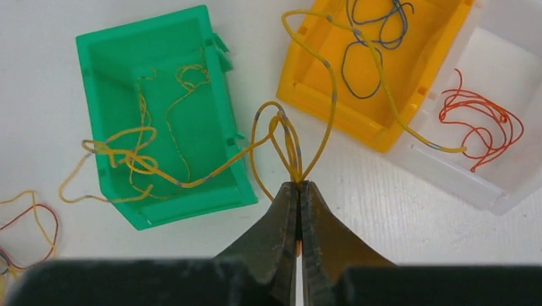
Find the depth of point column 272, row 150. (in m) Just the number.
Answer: 0.401
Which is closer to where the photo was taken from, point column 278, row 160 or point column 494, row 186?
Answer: point column 494, row 186
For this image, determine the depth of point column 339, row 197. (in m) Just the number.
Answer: 0.391
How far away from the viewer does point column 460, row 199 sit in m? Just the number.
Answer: 0.375
